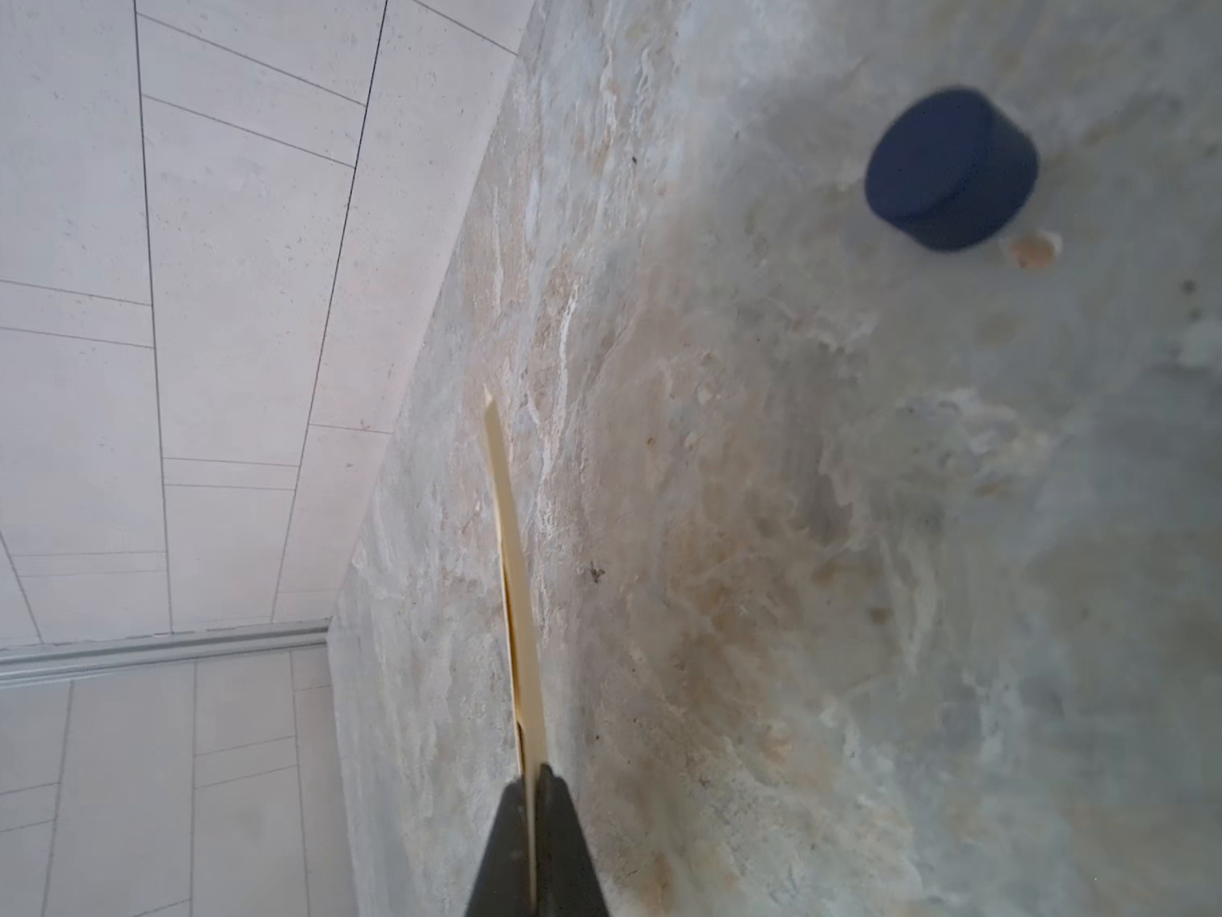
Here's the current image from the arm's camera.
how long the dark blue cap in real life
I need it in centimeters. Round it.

It's about 3 centimeters long.

